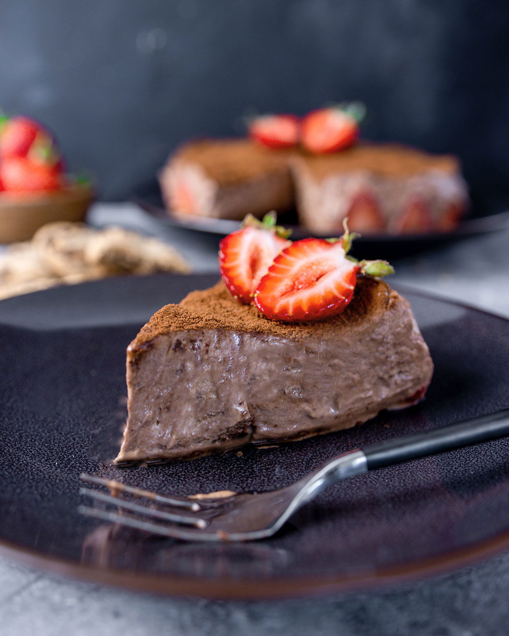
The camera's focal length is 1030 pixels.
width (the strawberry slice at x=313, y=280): 24 mm
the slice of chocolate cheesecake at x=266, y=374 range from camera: 304 mm
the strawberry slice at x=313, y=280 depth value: 303 mm
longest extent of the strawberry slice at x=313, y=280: 40 mm
